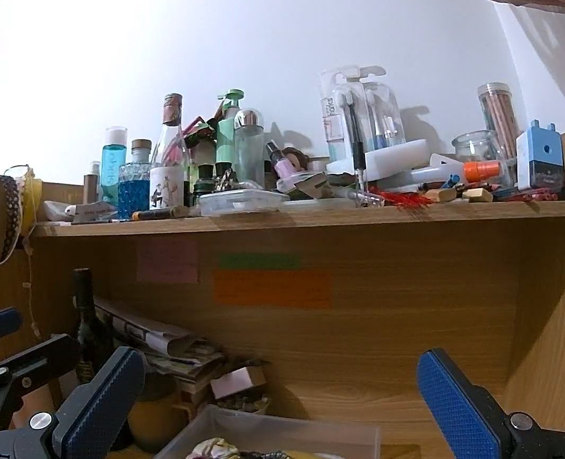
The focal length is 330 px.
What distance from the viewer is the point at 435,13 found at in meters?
0.455

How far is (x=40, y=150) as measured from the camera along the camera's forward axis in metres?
0.722

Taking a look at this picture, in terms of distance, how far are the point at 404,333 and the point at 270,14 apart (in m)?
0.630

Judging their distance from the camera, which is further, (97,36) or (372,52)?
(97,36)

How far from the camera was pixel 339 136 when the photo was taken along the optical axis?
1.503 feet

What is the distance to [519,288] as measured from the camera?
0.410 metres

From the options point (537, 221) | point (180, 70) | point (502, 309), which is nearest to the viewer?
point (537, 221)

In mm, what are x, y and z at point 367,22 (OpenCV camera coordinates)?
(153, -379, 491)

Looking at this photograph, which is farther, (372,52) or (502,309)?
(372,52)

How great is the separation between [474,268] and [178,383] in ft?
1.635

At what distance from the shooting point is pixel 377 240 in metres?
0.483

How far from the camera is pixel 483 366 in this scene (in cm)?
42.7

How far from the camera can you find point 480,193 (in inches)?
10.04

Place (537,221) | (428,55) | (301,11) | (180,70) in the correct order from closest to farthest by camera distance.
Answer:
1. (537,221)
2. (428,55)
3. (301,11)
4. (180,70)

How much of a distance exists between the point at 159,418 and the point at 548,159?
0.607 m

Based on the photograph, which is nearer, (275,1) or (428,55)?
(428,55)

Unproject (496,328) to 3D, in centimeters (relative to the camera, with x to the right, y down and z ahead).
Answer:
(34.5, 15.1, 42.3)

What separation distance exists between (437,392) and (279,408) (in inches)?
20.15

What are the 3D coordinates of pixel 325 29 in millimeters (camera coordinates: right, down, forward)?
(77, -368, 512)

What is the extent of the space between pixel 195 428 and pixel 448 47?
0.725 meters

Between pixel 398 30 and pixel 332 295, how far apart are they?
480mm

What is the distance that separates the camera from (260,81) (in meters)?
0.546

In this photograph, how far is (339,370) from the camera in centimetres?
49.6
